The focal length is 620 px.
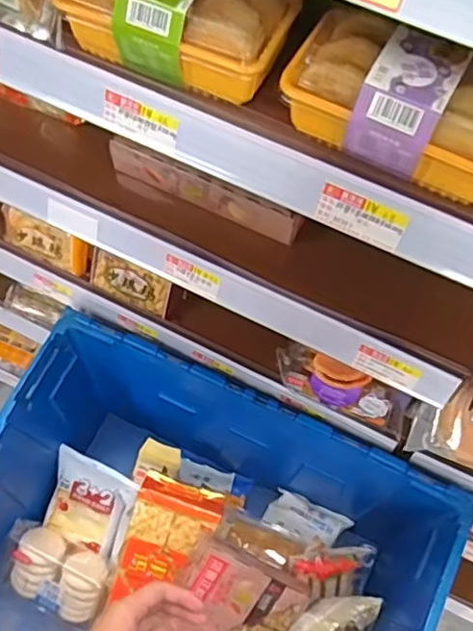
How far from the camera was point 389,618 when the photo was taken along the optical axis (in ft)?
2.743

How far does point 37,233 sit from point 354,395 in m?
0.480

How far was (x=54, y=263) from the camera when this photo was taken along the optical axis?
87.7 cm

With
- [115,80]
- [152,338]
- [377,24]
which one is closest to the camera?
[377,24]

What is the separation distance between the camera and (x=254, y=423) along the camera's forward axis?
3.267ft

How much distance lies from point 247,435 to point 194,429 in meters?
0.090

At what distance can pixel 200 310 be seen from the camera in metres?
0.845

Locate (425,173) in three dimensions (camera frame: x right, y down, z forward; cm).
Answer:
(12.1, -9.0, 40.8)

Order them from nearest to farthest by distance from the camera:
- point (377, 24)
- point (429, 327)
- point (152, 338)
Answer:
point (377, 24)
point (429, 327)
point (152, 338)

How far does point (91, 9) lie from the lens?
17.32 inches

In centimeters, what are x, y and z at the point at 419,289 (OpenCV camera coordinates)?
(18.8, -2.6, 64.7)

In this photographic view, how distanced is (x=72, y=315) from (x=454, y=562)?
0.576 meters

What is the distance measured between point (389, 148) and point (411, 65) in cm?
4.8

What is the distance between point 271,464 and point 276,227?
0.506 m

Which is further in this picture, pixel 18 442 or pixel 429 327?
pixel 18 442

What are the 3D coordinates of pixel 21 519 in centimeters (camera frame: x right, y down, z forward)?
(-32.7, 31.1, 92.2)

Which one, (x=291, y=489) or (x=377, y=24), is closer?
(x=377, y=24)

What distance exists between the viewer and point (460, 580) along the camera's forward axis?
122.2 cm

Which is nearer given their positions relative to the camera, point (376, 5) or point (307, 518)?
point (376, 5)

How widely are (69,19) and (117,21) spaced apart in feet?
0.170

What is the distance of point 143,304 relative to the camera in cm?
83.9

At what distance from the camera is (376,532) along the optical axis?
941 mm

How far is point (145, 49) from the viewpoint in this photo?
1.410 feet
